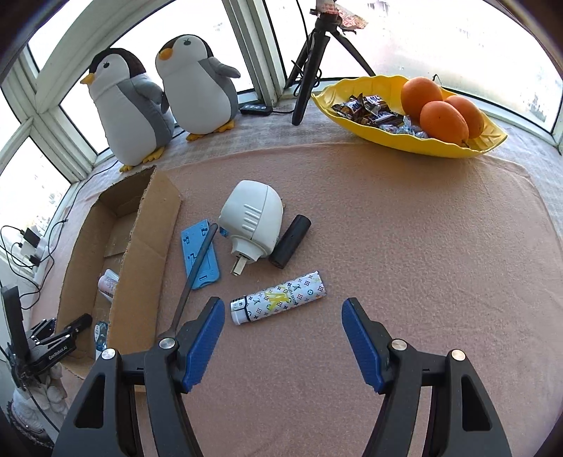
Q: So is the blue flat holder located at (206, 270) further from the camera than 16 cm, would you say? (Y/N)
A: Y
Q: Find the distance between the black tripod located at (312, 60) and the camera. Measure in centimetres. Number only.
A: 22.7
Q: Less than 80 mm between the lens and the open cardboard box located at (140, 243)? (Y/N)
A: N
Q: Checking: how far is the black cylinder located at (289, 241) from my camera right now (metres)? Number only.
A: 0.193
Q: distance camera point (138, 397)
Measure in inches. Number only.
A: 6.1
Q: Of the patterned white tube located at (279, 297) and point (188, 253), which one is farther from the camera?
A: point (188, 253)
